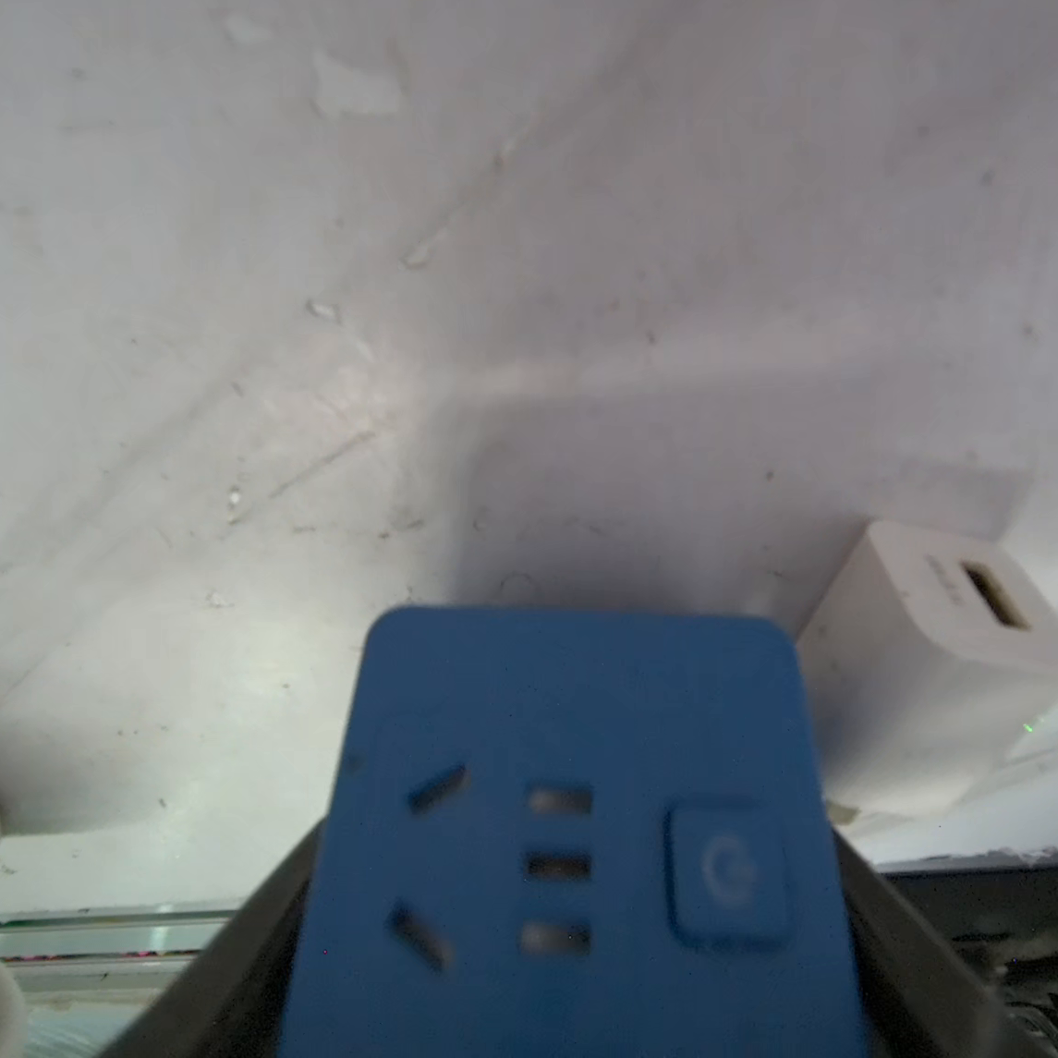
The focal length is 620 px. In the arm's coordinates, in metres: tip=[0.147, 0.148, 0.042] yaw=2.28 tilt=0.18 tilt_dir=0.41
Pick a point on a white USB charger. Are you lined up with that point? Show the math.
White USB charger: at (937, 658)
Spot straight below the gripper: (578, 664)
Error right in the image ≈ 0.047 m
Error up in the image ≈ 0.035 m
Image right, in the arm's axes = (cos(yaw), sin(yaw)) = (cos(2.28), sin(2.28)) = (-0.651, 0.759)
Image up, in the arm's axes = (-sin(yaw), cos(yaw)) = (-0.759, -0.651)
Move = error right × image right + error up × image up = 0.047 × (-0.651, 0.759) + 0.035 × (-0.759, -0.651) = (-0.057, 0.013) m
New position = tip + move = (0.147, 0.148) + (-0.057, 0.013) = (0.090, 0.161) m
Distance to move = √((-0.057)² + 0.013²) = 0.058 m
Lined up (within 0.02 m)? 0.058 ≥ 0.02, so no
